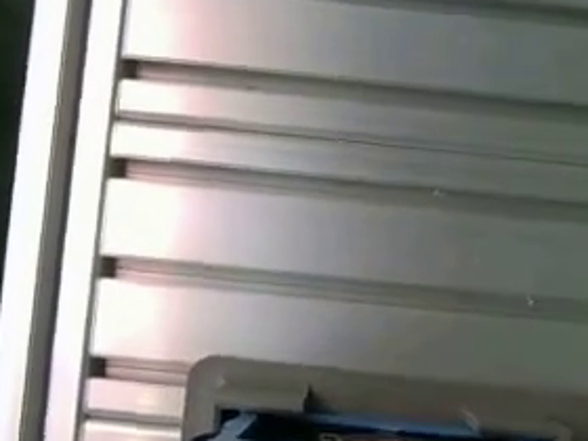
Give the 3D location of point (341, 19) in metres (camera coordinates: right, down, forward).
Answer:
(0.020, -0.080, 0.340)

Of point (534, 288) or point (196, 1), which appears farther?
point (196, 1)

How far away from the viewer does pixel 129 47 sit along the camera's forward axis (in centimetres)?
34.4

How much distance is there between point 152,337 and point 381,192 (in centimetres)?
10.7

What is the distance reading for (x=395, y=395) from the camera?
1.048 ft

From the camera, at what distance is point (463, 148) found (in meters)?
0.33

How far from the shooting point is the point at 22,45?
1.22 m

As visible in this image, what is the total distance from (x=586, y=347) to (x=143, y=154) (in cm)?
19.3

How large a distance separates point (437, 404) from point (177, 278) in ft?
0.38

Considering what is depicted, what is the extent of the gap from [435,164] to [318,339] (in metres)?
0.08

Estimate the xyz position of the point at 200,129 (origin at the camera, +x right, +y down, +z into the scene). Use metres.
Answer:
(-0.037, -0.036, 0.340)

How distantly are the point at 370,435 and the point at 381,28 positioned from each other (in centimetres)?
16.3

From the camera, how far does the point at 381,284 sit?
0.33m

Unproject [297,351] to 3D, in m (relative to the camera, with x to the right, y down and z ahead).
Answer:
(0.002, 0.052, 0.327)

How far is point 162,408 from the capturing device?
12.94 inches

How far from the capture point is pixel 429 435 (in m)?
0.28

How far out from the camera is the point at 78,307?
0.34 metres

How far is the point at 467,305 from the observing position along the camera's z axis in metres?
0.33

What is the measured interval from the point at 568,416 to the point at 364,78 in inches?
6.17

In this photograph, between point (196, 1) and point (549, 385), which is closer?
point (549, 385)
